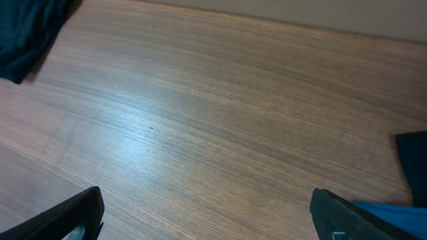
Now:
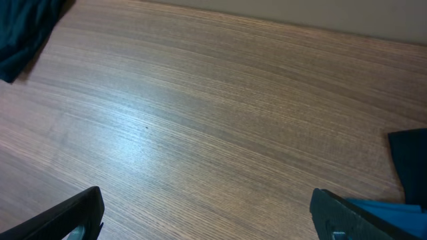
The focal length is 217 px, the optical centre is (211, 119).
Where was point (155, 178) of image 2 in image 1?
[160, 178]
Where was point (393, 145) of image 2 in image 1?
[401, 146]
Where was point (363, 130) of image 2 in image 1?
[370, 131]
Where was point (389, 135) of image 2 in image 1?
[396, 136]
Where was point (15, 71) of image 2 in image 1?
[22, 72]
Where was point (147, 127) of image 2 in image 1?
[151, 128]
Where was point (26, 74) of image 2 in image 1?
[33, 75]
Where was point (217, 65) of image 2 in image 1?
[222, 65]
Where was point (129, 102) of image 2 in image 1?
[134, 102]
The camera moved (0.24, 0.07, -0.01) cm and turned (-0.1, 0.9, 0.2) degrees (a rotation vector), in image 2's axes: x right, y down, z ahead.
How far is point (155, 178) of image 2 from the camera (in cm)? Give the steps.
In image 1: (160, 178)
Lens distortion: small
With the camera's turn undone = (160, 178) rotated by (0.1, -0.9, -0.2) degrees = (157, 178)
Shift in x = 157 − 155 = 2 px, too small to triangulate
Estimated depth ≈ 32.6 cm
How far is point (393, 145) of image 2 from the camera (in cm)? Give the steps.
In image 1: (401, 146)
Lens distortion: small
With the camera's turn undone = (401, 146) rotated by (0.1, -0.9, -0.2) degrees = (395, 145)
Shift in x = 395 − 393 = 2 px, too small to triangulate
Estimated depth ≈ 28.0 cm
